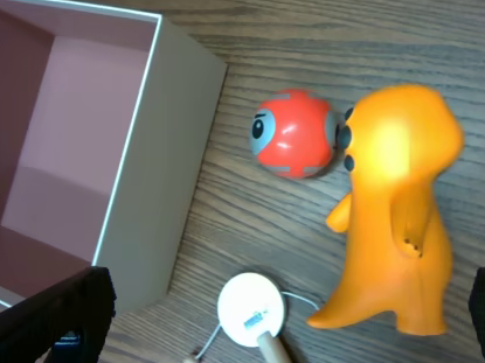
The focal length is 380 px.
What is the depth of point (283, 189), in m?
0.283
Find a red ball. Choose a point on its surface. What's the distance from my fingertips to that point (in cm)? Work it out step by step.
Where the fingertips would meet: at (285, 290), depth ≈ 9.5 cm
Red ball: at (290, 132), depth ≈ 22.9 cm
Ahead = object depth - fingertip depth = 22.9 - 9.5 = 13.4 cm
Right of the fingertips ≈ 0.3 cm
Down from the fingertips ≈ -4.6 cm
Straight-line distance = √(ahead² + right² + down²) = √(13.4² + 0.3² + (-4.6)²) = 14.2 cm
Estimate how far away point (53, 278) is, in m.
0.274
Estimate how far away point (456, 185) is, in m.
0.251
